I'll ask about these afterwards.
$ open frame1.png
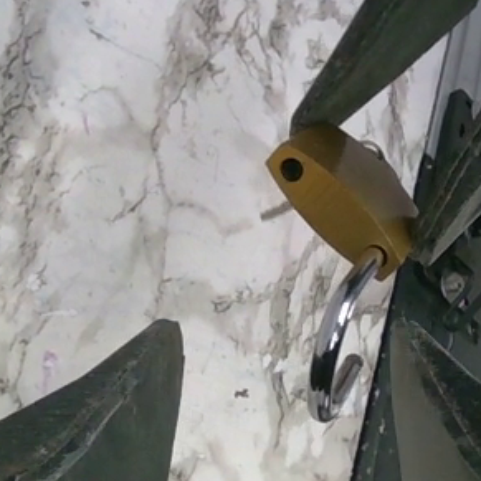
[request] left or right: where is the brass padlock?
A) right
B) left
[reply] A
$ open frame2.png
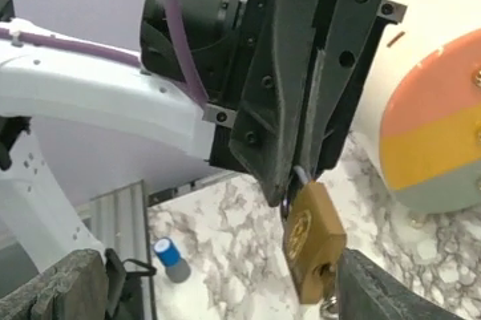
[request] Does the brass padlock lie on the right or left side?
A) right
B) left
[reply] A
